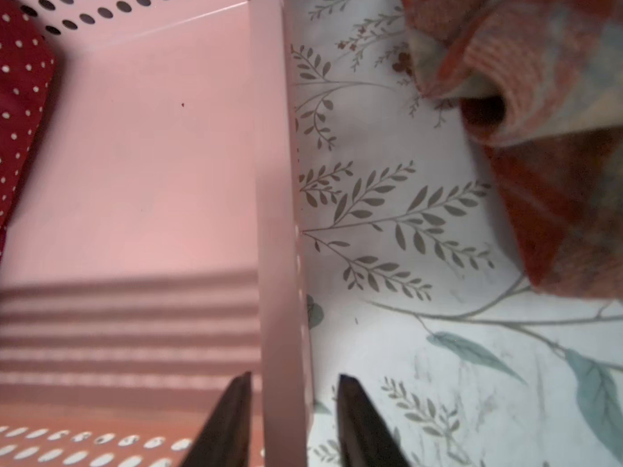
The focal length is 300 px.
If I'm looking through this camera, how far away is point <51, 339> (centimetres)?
Approx. 18.8 cm
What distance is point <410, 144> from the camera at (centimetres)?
Approx. 16.3 cm
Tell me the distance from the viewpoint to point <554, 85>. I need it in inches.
Approx. 3.4 in
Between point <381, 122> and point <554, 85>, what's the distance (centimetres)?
Approx. 9.0 cm
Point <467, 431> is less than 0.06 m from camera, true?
No
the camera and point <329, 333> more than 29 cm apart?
No
